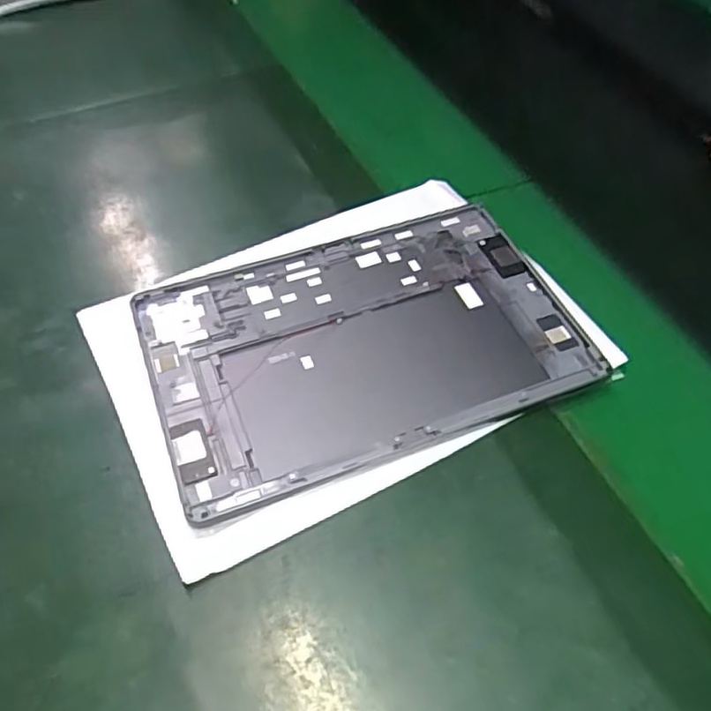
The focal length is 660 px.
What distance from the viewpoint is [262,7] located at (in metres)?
0.781

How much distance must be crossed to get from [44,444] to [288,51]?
596mm

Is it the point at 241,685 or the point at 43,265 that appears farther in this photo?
the point at 43,265

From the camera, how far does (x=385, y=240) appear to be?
0.463m

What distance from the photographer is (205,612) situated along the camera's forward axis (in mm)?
308

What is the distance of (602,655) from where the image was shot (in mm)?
301

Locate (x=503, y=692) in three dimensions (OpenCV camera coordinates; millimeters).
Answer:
(66, 150, 292)

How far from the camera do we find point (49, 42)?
2.276 feet

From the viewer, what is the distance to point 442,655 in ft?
0.988

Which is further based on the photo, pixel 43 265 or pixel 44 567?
pixel 43 265

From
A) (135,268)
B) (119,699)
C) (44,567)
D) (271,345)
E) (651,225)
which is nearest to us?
(119,699)

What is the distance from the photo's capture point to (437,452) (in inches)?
14.30

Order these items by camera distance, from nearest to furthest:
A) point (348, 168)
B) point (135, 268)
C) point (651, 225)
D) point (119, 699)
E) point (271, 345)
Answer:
1. point (119, 699)
2. point (271, 345)
3. point (135, 268)
4. point (348, 168)
5. point (651, 225)

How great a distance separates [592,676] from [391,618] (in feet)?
0.306

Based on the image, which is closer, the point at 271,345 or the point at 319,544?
the point at 319,544

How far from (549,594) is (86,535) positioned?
0.763ft

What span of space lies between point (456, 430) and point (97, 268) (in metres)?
0.265

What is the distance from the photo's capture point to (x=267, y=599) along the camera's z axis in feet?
1.027

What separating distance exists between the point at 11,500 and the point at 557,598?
0.282 metres

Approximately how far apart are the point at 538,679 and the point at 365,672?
0.256 ft

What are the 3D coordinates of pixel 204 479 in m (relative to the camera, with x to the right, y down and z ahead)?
(-0.080, 0.066, 0.348)

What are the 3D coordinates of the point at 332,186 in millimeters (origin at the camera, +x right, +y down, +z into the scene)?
(-18, -131, 508)

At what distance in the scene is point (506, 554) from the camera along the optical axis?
1.090ft
